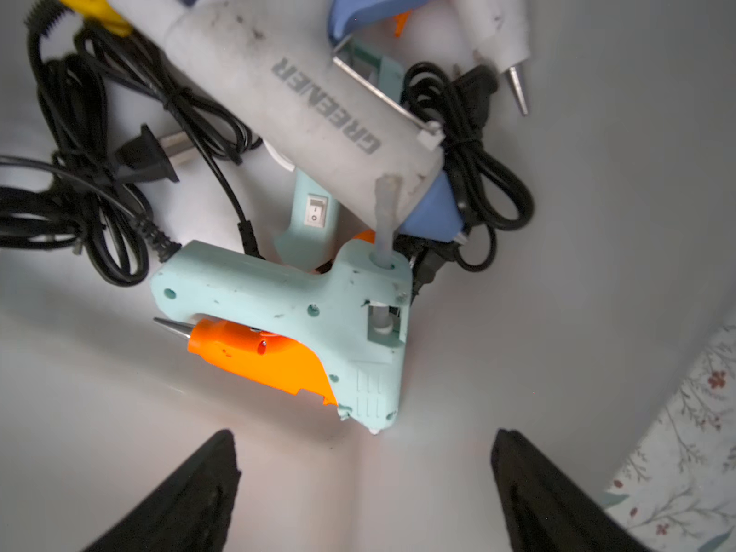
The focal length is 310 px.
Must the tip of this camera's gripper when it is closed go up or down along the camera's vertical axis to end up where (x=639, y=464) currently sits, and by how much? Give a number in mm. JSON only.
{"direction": "down", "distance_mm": 89}

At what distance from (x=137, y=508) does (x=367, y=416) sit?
0.104 m

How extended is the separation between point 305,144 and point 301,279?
58mm

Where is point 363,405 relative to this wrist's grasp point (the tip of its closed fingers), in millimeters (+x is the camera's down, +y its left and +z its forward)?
(10, 4, 57)

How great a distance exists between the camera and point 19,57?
0.159m

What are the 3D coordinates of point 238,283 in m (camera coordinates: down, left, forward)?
(0.003, 0.060, 0.144)

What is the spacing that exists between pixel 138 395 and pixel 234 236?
117 mm

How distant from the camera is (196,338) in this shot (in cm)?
17.2

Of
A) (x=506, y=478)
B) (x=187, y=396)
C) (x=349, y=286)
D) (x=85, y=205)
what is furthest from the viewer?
(x=187, y=396)

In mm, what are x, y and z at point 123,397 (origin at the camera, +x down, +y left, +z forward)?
(73, 157, 202)

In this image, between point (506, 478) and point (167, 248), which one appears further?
point (167, 248)

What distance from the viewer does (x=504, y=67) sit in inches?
6.28

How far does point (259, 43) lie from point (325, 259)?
0.096 meters

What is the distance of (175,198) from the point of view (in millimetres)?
185

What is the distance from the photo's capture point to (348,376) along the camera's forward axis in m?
0.147

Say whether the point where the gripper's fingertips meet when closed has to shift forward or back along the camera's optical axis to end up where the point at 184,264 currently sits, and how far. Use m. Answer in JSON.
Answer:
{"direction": "forward", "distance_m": 0.050}

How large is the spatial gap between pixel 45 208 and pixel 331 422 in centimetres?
19.6

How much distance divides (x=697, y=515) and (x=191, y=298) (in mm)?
411

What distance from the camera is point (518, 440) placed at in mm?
84

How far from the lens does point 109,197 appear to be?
6.38 inches

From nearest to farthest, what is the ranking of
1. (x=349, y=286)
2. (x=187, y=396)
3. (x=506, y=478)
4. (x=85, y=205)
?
(x=506, y=478) → (x=349, y=286) → (x=85, y=205) → (x=187, y=396)

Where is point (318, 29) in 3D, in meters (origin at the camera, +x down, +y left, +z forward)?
(-0.082, 0.018, 0.109)

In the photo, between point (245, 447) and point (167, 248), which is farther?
point (245, 447)

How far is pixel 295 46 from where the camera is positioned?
4.15 inches

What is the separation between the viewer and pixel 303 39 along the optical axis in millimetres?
106

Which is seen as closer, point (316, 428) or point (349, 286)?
point (349, 286)

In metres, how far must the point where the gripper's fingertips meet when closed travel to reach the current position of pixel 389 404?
0.055
